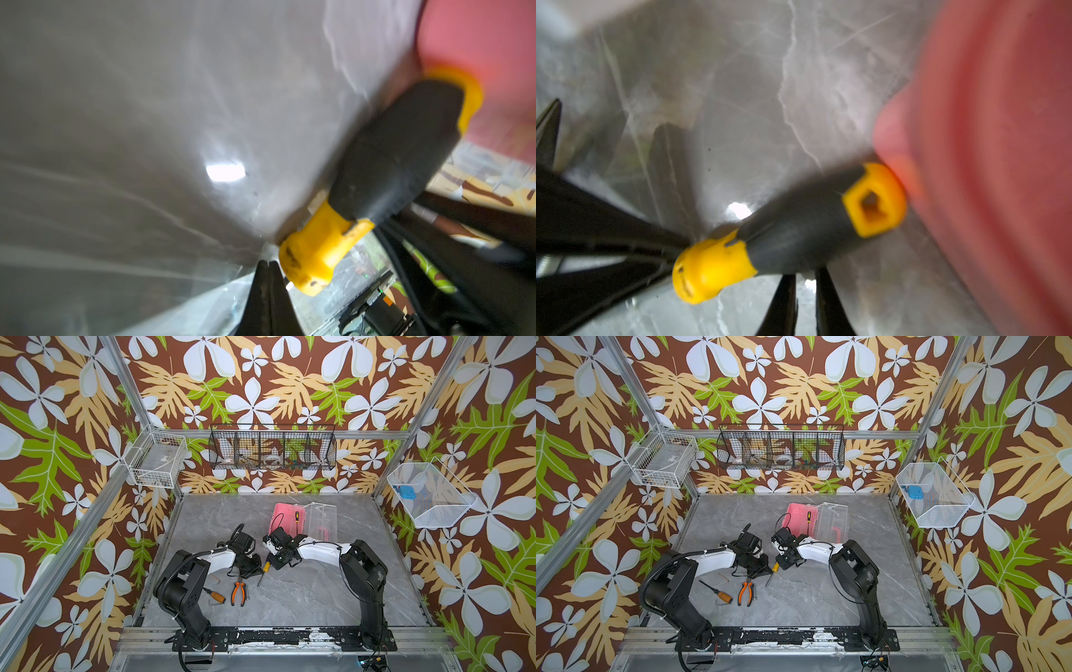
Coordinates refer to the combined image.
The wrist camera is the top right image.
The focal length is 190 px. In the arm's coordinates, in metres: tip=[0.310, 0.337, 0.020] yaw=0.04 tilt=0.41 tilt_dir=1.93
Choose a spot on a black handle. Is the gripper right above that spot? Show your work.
Black handle: at (797, 229)
Where the gripper would land: (804, 264)
Gap right in the picture ≈ 0.001 m
Gap up in the picture ≈ 0.028 m
Picture right, in the arm's axes = (cos(yaw), sin(yaw)) = (cos(0.04), sin(0.04)) = (0.999, 0.040)
Picture up, in the arm's axes = (-sin(yaw), cos(yaw)) = (-0.040, 0.999)
Move = gap right * picture right + gap up * picture up = 0.001 * (0.999, 0.040) + 0.028 * (-0.040, 0.999) = (0.000, 0.028) m
Target = tip + move = (0.310, 0.337) + (0.000, 0.028) = (0.310, 0.365) m
Length of the move = sqrt(0.000^2 + 0.028^2) = 0.028 m
Lined up (within 0.02 m)? 0.028 >= 0.02, so no
